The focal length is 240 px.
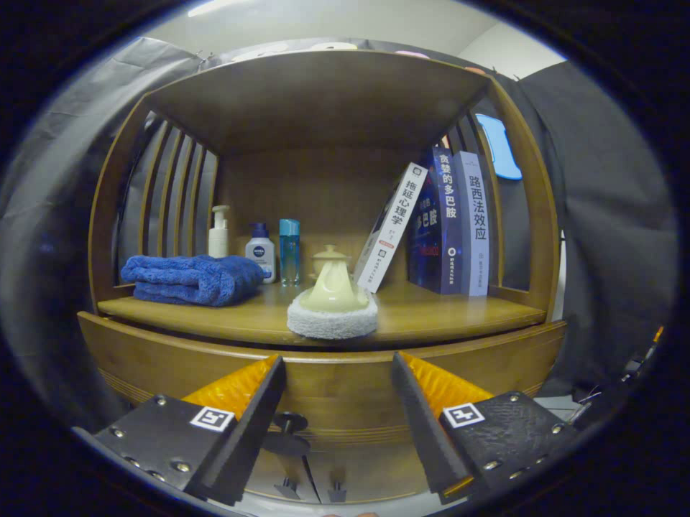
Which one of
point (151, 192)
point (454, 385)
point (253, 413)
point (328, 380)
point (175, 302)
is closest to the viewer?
point (253, 413)

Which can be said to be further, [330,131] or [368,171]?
[368,171]

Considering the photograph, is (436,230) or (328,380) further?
(436,230)

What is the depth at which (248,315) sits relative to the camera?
0.726 feet

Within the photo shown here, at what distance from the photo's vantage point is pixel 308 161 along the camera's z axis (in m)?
0.521

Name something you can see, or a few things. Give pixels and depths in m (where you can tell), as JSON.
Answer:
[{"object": "wooden cabinet", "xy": [320, 373], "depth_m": 0.137}, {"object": "drawer", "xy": [335, 402], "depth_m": 0.134}, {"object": "clear blue bottle", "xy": [289, 251]}, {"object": "pale teapot", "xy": [332, 286], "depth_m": 0.188}, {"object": "blue cap", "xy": [259, 231], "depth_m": 0.461}, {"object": "folded blue towel", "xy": [191, 278], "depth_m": 0.229}]

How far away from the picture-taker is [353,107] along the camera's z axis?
0.342 meters

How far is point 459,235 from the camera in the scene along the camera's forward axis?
33.0cm

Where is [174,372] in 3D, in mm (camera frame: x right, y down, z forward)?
(-138, 104, 130)

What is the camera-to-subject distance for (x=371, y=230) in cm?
51.2

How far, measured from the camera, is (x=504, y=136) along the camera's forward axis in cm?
59.3

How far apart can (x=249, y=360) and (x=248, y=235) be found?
438 mm

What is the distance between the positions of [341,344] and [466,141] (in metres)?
0.416

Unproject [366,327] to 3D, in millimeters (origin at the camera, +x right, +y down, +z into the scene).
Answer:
(17, 61, 176)

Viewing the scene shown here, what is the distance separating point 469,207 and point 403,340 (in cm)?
24.9

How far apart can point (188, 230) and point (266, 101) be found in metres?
0.328

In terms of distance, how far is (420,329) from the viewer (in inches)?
7.24

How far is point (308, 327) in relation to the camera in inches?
6.68
